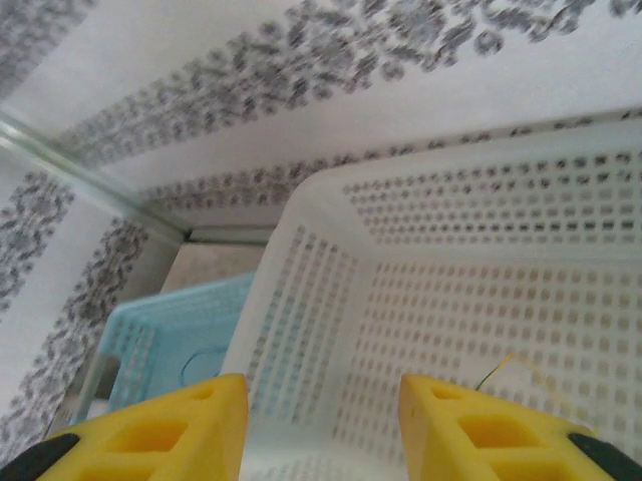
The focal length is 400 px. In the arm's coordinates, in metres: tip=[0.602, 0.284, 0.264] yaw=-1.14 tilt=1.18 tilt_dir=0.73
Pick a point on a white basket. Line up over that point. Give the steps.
White basket: pixel (439, 263)
Going straight down, the gripper lands at: (541, 478)
Error right in the image ≈ -0.032 m
Error up in the image ≈ 0.172 m
Image right, in the arm's axes = (cos(yaw), sin(yaw)) = (cos(-1.14), sin(-1.14)) = (0.418, -0.909)
Image up, in the arm's axes = (-sin(yaw), cos(yaw)) = (0.909, 0.418)
Move = error right * image right + error up * image up = -0.032 * (0.418, -0.909) + 0.172 * (0.909, 0.418) = (0.143, 0.101) m
Goal = tip + move = (0.602, 0.284) + (0.143, 0.101) = (0.745, 0.385) m
Length of the move = sqrt(0.143^2 + 0.101^2) = 0.175 m
Lined up already (within 0.02 m)? 0.175 >= 0.02, so no
